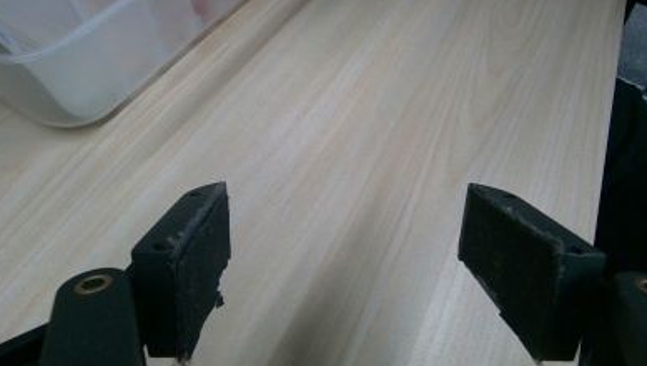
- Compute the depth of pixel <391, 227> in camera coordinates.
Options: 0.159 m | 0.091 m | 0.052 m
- 0.159 m
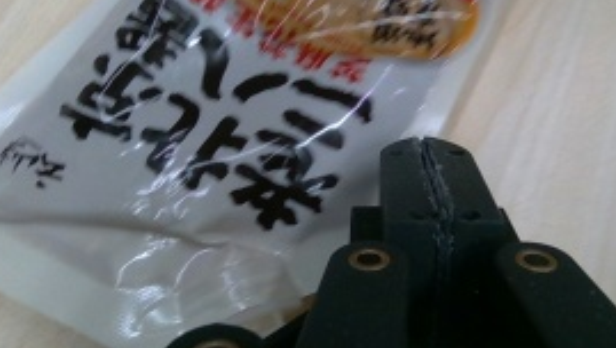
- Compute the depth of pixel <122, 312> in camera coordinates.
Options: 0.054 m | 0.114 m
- 0.114 m
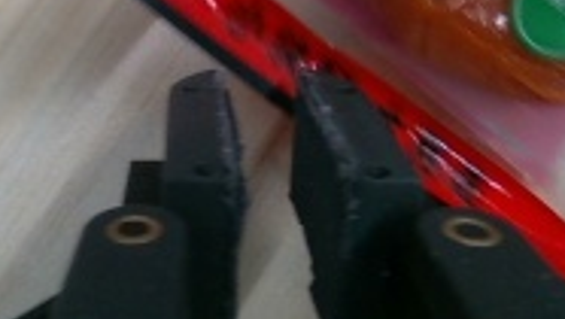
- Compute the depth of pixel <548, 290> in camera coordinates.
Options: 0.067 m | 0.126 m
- 0.067 m
